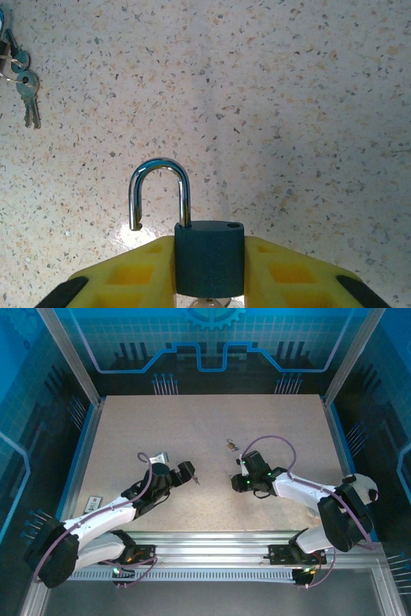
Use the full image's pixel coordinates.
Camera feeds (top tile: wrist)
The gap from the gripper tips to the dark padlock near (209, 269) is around 1.3 cm.
